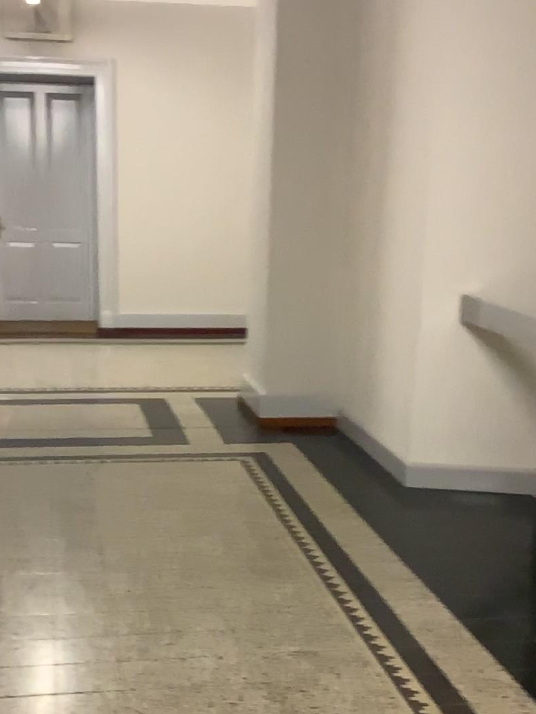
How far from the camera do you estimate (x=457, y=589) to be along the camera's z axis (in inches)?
159

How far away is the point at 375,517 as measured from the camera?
491 centimetres

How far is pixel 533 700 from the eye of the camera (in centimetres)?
314

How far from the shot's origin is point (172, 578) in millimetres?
4032

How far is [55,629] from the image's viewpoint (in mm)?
3514

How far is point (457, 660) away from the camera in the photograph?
340 centimetres

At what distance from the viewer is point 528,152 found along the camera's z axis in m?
5.13

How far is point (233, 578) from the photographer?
13.3 ft
